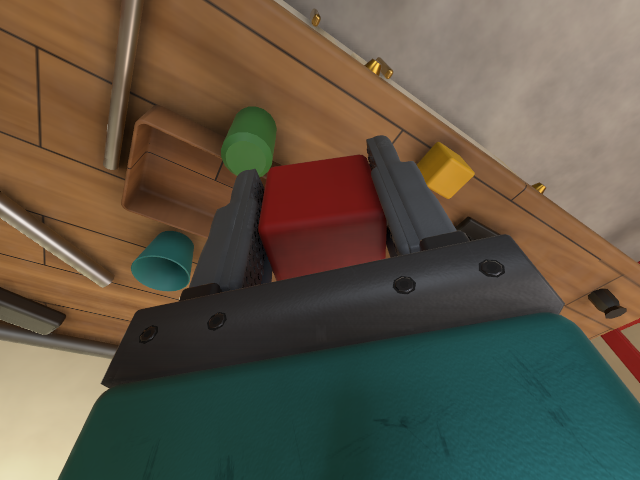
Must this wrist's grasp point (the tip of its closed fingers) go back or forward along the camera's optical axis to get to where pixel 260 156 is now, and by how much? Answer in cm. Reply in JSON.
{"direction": "forward", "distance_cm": 14.0}

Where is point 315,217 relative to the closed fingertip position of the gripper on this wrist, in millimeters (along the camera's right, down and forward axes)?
(0, 24, -42)

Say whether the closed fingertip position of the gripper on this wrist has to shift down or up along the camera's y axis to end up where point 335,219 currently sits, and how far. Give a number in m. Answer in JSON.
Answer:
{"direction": "down", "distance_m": 0.025}

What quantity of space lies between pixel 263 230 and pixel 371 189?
0.151 ft

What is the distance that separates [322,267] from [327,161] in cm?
5.2

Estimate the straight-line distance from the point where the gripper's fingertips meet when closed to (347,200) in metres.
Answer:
0.043

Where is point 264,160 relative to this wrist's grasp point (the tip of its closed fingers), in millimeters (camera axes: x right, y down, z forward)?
(-54, -48, 143)

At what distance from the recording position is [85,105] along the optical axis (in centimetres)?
32.6

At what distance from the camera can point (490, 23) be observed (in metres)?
0.999

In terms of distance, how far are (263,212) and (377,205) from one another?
0.045m

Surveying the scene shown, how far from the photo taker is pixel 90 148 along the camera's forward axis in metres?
0.359

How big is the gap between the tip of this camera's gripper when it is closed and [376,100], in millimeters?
238

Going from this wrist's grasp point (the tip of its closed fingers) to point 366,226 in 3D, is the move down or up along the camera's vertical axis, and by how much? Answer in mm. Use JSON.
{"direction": "down", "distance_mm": 27}

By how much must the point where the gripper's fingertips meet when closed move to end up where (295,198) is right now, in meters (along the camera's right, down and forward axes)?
(-0.008, 0.015, -0.031)

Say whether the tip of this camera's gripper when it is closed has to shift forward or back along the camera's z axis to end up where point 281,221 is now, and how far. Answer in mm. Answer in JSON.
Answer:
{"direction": "back", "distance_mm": 41}

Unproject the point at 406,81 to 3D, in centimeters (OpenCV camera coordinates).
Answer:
(33.2, -60.8, 110.9)

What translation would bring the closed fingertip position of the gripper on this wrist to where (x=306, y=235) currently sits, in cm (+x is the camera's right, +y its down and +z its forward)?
(-0.3, 3.1, -4.0)

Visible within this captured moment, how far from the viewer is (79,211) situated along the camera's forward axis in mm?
420

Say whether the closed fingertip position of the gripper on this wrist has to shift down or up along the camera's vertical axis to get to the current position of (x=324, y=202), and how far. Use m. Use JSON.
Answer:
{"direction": "down", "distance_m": 0.017}

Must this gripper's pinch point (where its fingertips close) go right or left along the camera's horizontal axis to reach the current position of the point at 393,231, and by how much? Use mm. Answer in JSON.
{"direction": "right", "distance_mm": 25}
